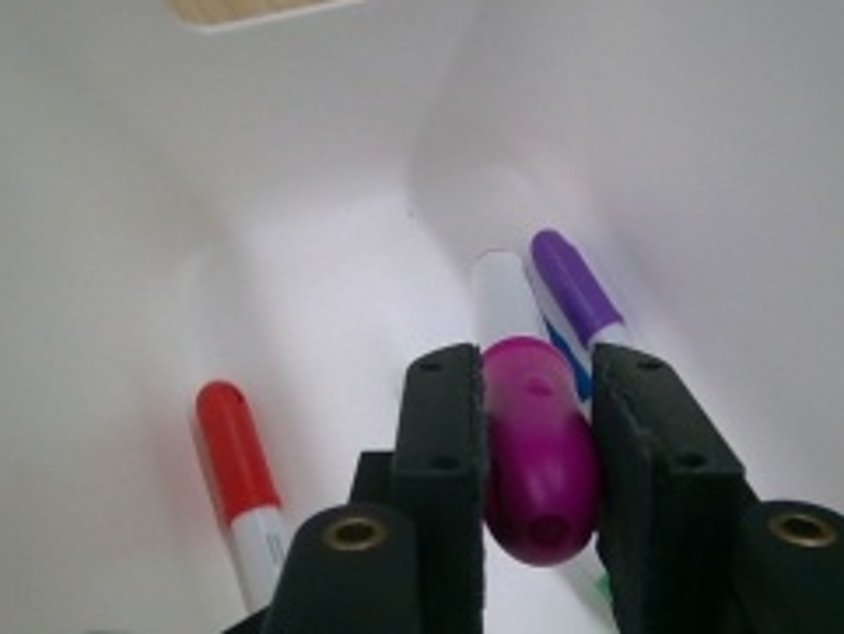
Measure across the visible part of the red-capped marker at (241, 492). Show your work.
Actual size ≈ 1.9 cm
Endpoints: (215, 502), (271, 482)
Size in the image = √((271 - 215)² + (502 - 482)²) = 59 px
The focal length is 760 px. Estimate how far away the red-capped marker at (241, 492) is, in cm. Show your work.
Depth = focal length · actual size / size in the image = 760 · 1.9 / 59 = 24.5 cm
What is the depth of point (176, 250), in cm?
26.3
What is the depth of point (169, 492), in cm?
21.5
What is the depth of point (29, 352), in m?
0.146
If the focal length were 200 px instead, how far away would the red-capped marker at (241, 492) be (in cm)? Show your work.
Depth = focal length · actual size / size in the image = 200 · 1.9 / 59 = 6.4 cm
